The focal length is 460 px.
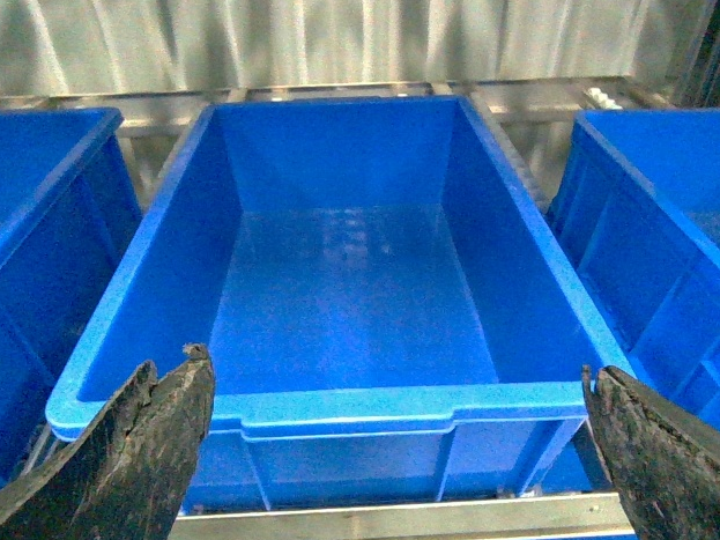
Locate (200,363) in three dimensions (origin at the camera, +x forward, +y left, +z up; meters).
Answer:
(0.095, 0.033, -0.019)

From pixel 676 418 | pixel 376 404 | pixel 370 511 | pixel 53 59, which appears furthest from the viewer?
pixel 53 59

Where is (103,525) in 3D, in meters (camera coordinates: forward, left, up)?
(0.067, 0.038, -0.038)

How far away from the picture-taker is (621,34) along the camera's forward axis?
1047 millimetres

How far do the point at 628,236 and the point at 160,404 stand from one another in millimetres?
513

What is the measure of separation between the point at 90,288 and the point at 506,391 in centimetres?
48.8

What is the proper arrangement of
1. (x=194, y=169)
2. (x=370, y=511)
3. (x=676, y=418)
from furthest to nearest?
1. (x=194, y=169)
2. (x=370, y=511)
3. (x=676, y=418)

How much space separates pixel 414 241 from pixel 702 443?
60.2 centimetres

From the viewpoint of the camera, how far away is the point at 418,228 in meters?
0.691

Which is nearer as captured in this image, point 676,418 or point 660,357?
point 676,418

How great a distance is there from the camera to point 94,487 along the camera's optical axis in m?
0.065

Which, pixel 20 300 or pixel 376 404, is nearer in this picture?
pixel 376 404

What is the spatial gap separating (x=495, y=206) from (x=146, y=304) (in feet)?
1.143

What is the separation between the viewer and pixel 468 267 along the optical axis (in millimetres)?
588

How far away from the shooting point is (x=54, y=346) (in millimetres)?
468

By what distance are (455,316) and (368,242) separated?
185mm

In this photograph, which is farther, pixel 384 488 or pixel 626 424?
pixel 384 488

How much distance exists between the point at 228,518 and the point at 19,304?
0.268m

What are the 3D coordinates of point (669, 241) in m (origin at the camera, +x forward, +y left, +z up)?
(0.416, -0.283, 0.026)

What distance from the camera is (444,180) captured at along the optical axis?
70.5 cm

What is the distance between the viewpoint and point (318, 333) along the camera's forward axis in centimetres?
53.4

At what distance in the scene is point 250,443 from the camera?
0.292 meters

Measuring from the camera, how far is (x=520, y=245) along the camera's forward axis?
416mm
